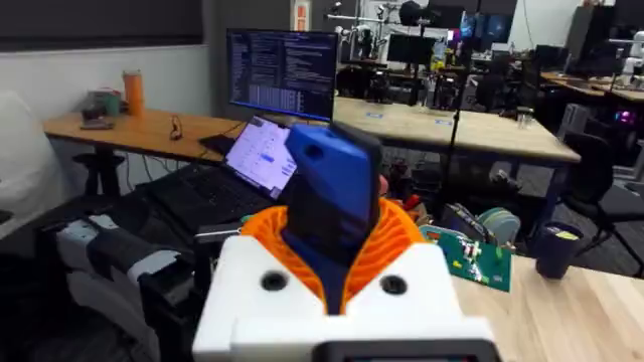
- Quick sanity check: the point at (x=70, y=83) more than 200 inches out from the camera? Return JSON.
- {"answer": false}
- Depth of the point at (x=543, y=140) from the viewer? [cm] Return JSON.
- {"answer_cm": 208.8}
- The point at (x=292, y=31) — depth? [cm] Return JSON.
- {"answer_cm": 152.0}
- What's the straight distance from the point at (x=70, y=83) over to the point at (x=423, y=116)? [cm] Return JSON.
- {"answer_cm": 214.6}
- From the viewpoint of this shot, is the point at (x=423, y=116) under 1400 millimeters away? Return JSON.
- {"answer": false}
